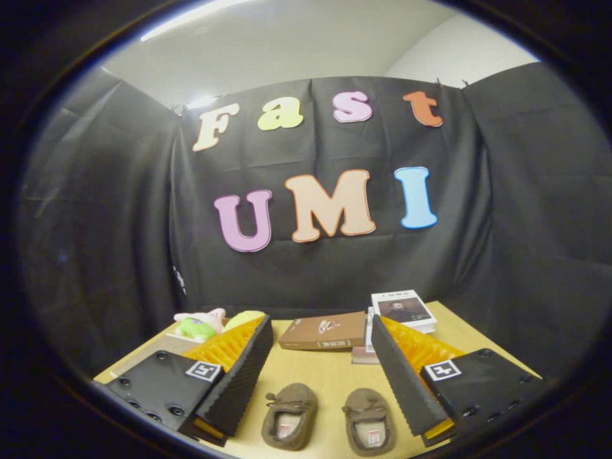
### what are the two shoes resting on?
the wooden table

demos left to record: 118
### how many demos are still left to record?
There are 118 demos left to record.

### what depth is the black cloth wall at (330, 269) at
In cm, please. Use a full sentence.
The estimated depth of the black cloth wall at (330, 269) from the camera is 94.0 centimeters.

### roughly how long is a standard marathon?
about 42 km

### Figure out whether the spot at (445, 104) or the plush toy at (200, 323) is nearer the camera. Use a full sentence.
The nearer to the camera, of the plush toy at (200, 323) and the spot at (445, 104), is the plush toy at (200, 323).

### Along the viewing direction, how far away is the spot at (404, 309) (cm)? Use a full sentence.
The range from the camera to the spot at (404, 309) is 54.4 centimeters.

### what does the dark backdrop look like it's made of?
black fabric

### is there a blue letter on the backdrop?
Yes, the letter I is blue.

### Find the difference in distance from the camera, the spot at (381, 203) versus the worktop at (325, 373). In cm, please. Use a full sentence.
Taking the worktop at (325, 373) as the reference, the spot at (381, 203) is farther away by 45.9 centimeters.

